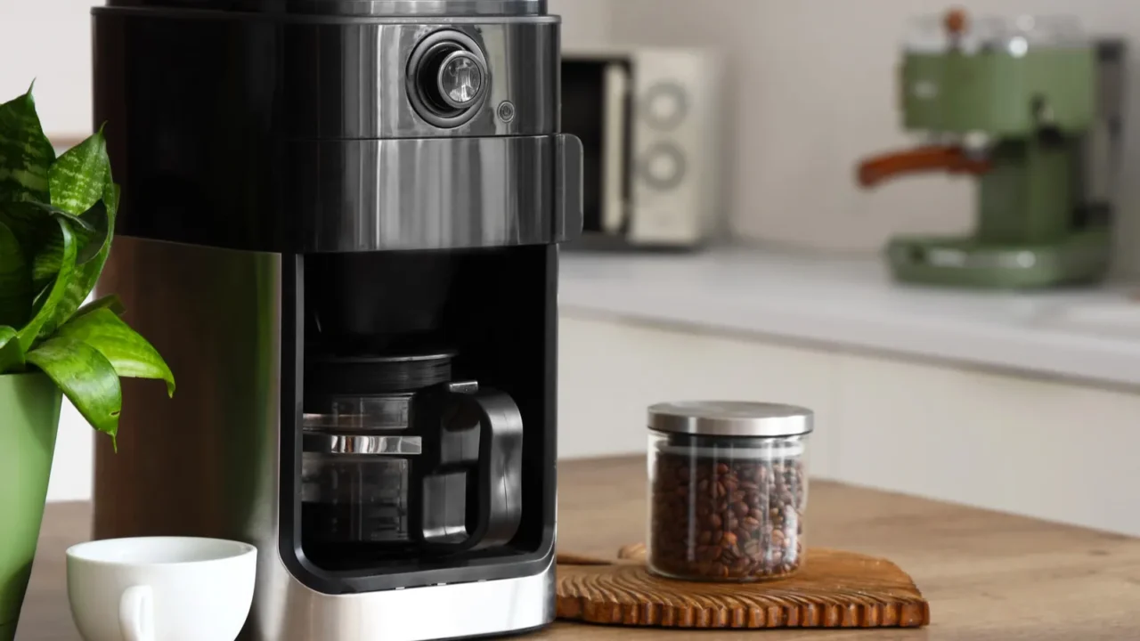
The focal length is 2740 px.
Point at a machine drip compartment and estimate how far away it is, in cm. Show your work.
Location: (420, 417)
Edges: (397, 585), (448, 250)
Size in pixels = √((448 - 397)² + (585 - 250)²) = 339 px
Real size ≈ 19.2 cm
Distance from the camera = focal length × real size / size in pixels = 2740 × 19.2 / 339 = 155.2 cm
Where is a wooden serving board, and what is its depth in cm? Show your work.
Location: (739, 604)
Edges: (557, 593), (927, 604)
Size in pixels = √((927 - 557)² + (604 - 593)²) = 370 px
Real size ≈ 21.4 cm
Distance from the camera = focal length × real size / size in pixels = 2740 × 21.4 / 370 = 158.5 cm
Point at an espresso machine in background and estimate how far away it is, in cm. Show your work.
Location: (1012, 147)
Edges: (1006, 20), (1018, 287)
Size in pixels = √((1018 - 1006)² + (287 - 20)²) = 267 px
Real size ≈ 31.8 cm
Distance from the camera = focal length × real size / size in pixels = 2740 × 31.8 / 267 = 326.3 cm
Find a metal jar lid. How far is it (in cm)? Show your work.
Location: (731, 418)
Edges: (648, 417), (813, 421)
Size in pixels = √((813 - 648)² + (421 - 417)²) = 165 px
Real size ≈ 9.7 cm
Distance from the camera = focal length × real size / size in pixels = 2740 × 9.7 / 165 = 161.1 cm
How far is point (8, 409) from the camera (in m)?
1.417
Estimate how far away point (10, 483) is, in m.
1.427
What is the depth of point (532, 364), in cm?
158.8
